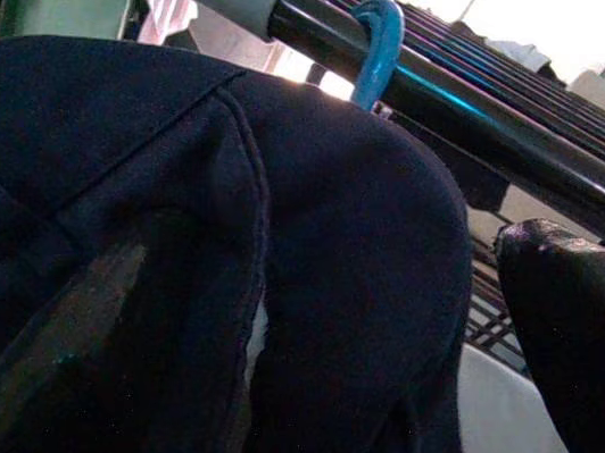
(1) How far does the camera sit from the surface at column 184, row 268, in cm? Format: JSON
Solution: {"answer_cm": 8.5}
(2) Which is closer: the surface at column 132, row 298, the surface at column 338, row 176? Format: JSON
Solution: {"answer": "surface at column 132, row 298"}
(3) Looking at this photo, what's the depth of the surface at column 602, row 304, in cm? Format: JSON
Solution: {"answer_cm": 6.8}
(4) How much distance separates the camera from the surface at column 366, row 350, in cm? Format: JSON
Solution: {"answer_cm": 8.4}
